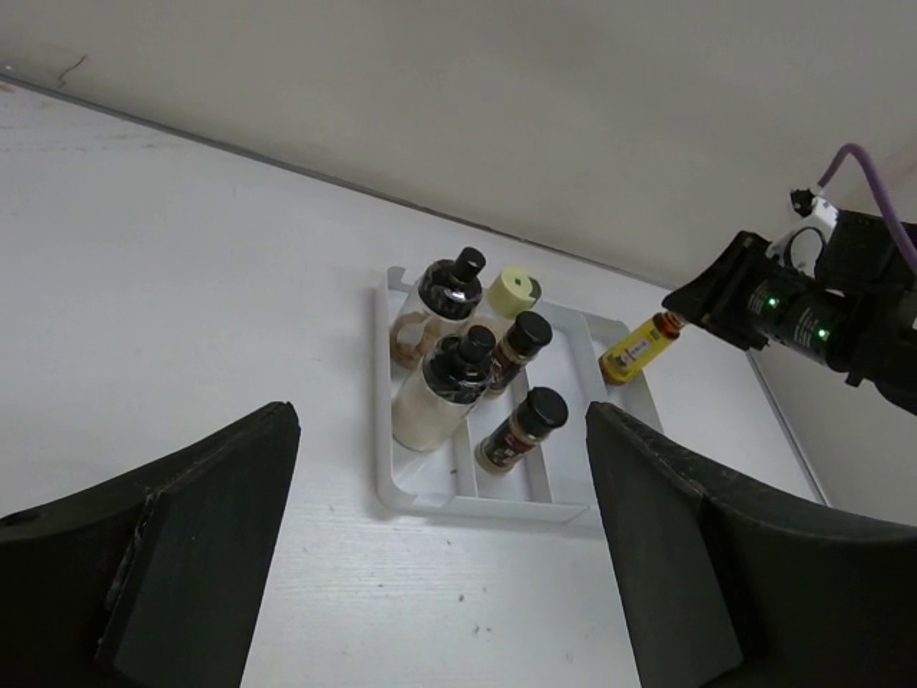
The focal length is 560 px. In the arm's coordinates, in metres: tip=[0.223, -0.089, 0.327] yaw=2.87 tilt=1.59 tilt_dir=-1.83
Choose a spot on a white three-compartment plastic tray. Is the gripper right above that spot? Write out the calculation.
White three-compartment plastic tray: at (549, 486)
Where the gripper would land: (250, 661)
Error right in the picture ≈ 0.233 m
Error up in the picture ≈ 0.165 m
Picture right, in the arm's axes = (cos(yaw), sin(yaw)) = (cos(2.87), sin(2.87)) = (-0.963, 0.268)
Picture up, in the arm's axes = (-sin(yaw), cos(yaw)) = (-0.268, -0.963)
Move = error right * picture right + error up * picture up = 0.233 * (-0.963, 0.268) + 0.165 * (-0.268, -0.963) = (-0.269, -0.096) m
Goal = tip + move = (0.223, -0.089) + (-0.269, -0.096) = (-0.046, -0.185) m
Distance to move = sqrt((-0.269)^2 + (-0.096)^2) = 0.286 m
Lined up (within 0.02 m)? 0.286 >= 0.02, so no
